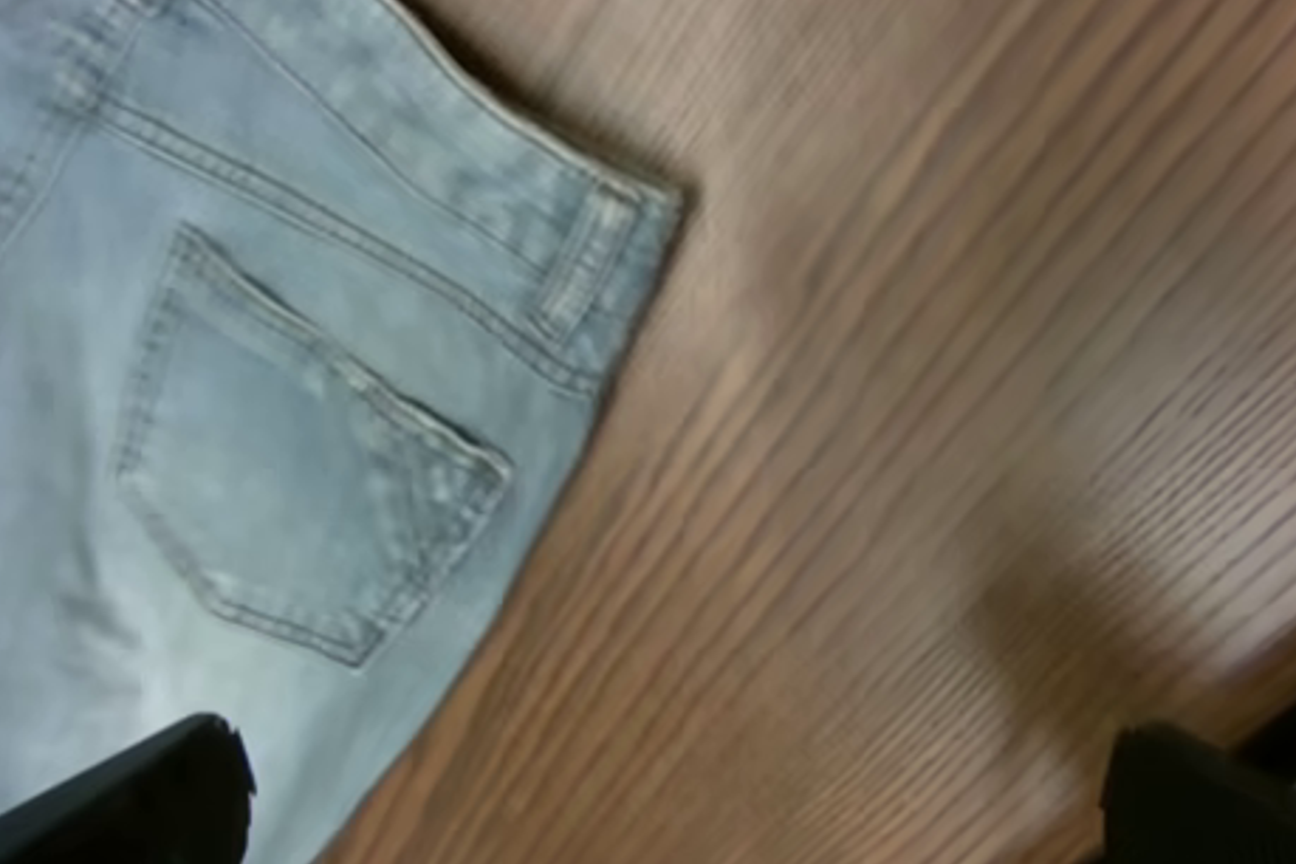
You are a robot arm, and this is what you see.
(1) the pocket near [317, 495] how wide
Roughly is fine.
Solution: 132 mm
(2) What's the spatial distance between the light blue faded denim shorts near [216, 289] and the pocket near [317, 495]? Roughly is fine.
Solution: 77 mm
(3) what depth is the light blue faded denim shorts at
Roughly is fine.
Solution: 305 mm
